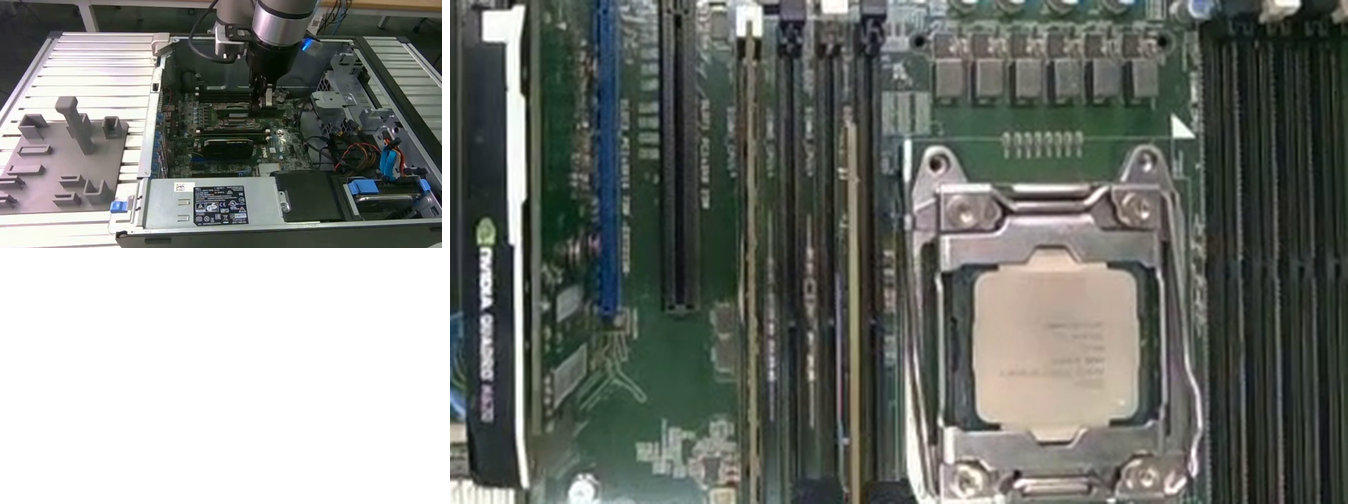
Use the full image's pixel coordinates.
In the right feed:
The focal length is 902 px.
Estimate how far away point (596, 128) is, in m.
0.217
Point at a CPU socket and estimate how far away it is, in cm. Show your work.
Pixel: (1053, 341)
Opposite edges: (1043, 185), (1056, 503)
Size in pixels = √((1056 − 1043)² + (503 − 185)²) = 318 px
Physical size ≈ 8.2 cm
Distance from the camera = focal length × physical size / size in pixels = 902 × 8.2 / 318 = 23.3 cm
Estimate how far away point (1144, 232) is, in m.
0.233
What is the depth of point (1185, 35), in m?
0.241
